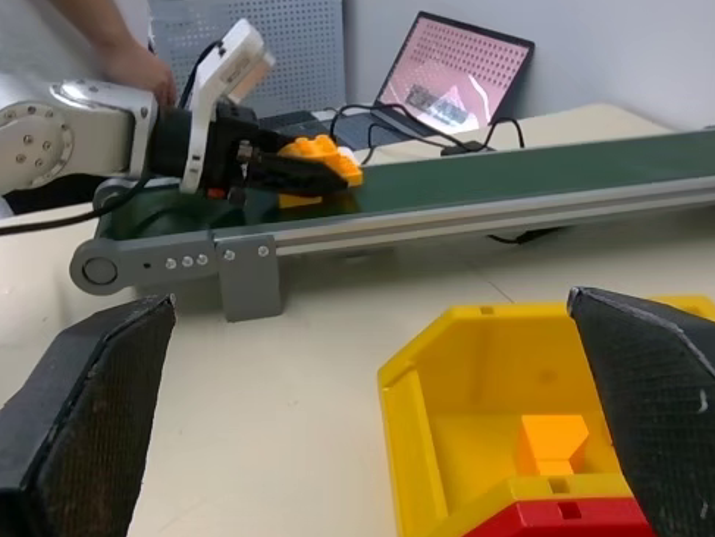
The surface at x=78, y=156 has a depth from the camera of 15.0 in.
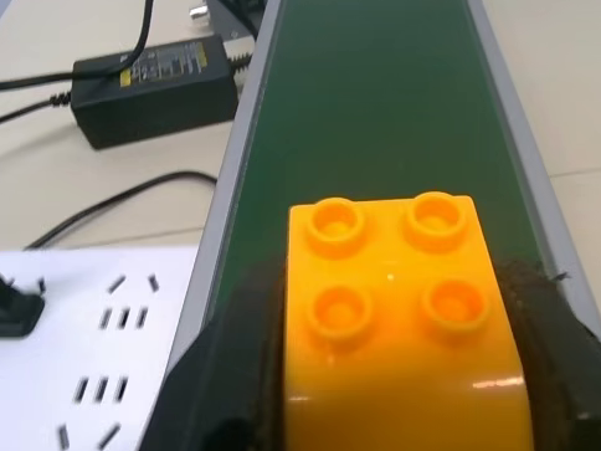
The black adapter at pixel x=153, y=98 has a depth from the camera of 11.6 in.
